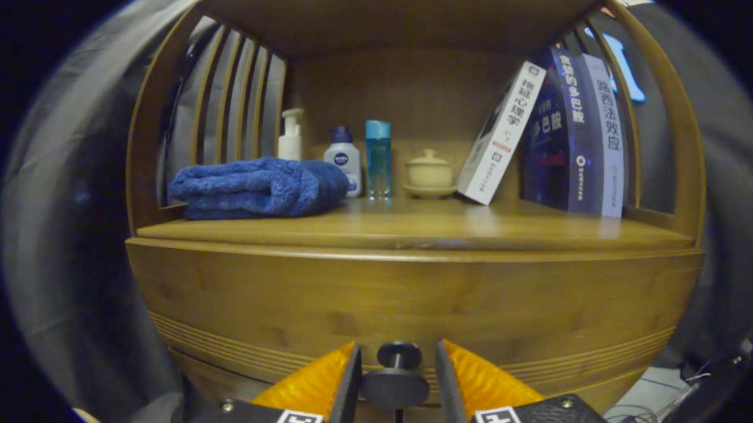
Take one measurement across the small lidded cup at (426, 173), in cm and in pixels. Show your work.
Physical span ≈ 7.0 cm
Opposite edges: (406, 173), (453, 173)
Span in pixels = 453 - 406 = 47 px
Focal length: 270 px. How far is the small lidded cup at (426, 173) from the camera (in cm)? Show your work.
Depth = focal length · physical span / span in pixels = 270 · 7.0 / 47 = 40.2 cm
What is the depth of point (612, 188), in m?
0.24
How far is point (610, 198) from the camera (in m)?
0.24
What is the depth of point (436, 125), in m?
0.46
